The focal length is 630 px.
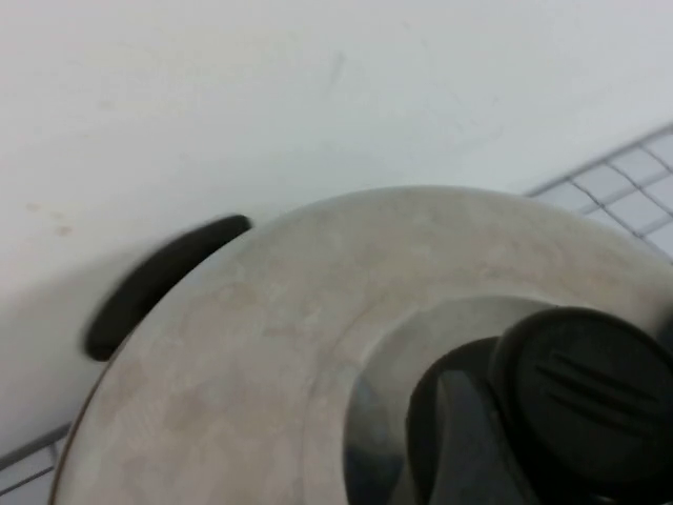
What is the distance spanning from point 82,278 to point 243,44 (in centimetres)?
15.2

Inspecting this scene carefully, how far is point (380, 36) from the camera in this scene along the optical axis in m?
0.326

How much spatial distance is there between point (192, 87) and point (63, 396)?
21.5 cm

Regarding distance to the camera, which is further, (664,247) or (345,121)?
(664,247)

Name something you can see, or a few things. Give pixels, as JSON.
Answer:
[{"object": "lid", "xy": [263, 347]}]

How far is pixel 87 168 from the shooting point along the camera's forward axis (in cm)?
28.2

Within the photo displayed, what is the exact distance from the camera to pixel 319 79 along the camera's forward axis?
0.326 metres

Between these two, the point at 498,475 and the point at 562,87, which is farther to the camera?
the point at 562,87

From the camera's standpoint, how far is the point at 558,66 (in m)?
0.452

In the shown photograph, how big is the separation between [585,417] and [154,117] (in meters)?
0.235

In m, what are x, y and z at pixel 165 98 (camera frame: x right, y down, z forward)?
(-0.073, -0.072, 0.280)

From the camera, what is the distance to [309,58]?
31.1cm

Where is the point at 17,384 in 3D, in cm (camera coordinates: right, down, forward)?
(-17.8, 7.0, 36.2)

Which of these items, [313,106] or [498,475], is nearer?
[498,475]

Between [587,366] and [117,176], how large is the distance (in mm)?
242

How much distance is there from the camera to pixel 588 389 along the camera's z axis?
10.2cm

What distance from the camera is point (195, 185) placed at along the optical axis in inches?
12.84

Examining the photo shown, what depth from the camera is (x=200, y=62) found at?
277mm
